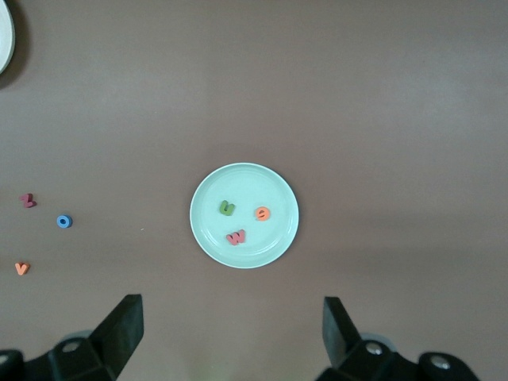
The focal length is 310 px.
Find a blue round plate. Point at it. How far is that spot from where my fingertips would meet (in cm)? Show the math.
Where the fingertips would meet: at (235, 303), depth ≈ 16.4 cm
Blue round plate: at (248, 186), depth ≈ 56.6 cm
Forward = object depth - fingertip depth = 56.6 - 16.4 = 40.2 cm
Right of the fingertips ≈ -0.4 cm
Down from the fingertips ≈ -7.0 cm
Straight-line distance = √(forward² + right² + down²) = √(40.2² + (-0.4)² + (-7.0)²) = 40.8 cm
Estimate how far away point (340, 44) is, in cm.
52.4
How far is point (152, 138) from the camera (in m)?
0.565
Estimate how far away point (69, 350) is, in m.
0.103
